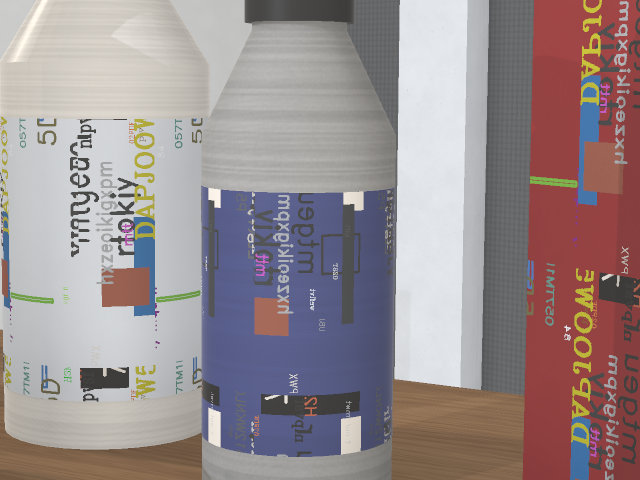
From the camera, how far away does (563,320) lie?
0.370 metres

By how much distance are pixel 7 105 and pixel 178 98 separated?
0.175 feet

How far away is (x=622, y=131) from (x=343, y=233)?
75 mm

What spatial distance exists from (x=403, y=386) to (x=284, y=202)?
182 mm

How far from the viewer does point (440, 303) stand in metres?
3.091

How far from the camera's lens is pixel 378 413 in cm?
38.2

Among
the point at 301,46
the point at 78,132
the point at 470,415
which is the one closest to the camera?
the point at 301,46

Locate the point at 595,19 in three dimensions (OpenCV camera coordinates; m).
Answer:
(0.069, -0.055, 0.354)

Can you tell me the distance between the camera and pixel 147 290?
435mm

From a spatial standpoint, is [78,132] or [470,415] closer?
[78,132]

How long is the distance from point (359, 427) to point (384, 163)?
0.071 meters

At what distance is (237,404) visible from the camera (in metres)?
0.375

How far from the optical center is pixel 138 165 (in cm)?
42.9

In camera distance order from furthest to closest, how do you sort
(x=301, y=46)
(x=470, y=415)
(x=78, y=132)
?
(x=470, y=415), (x=78, y=132), (x=301, y=46)

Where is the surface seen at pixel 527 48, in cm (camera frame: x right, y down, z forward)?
(44.4, -41.0, 303.1)

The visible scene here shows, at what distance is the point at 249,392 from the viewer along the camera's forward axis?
37.3 cm

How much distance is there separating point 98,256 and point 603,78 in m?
0.164

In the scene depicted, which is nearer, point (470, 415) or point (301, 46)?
point (301, 46)

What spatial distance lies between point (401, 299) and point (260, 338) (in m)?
2.778

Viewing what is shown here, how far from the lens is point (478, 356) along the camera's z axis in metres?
3.161

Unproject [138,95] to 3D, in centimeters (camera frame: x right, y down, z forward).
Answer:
(-5.5, -4.4, 42.7)

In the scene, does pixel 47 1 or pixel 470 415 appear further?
pixel 470 415

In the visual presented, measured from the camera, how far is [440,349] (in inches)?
122.11
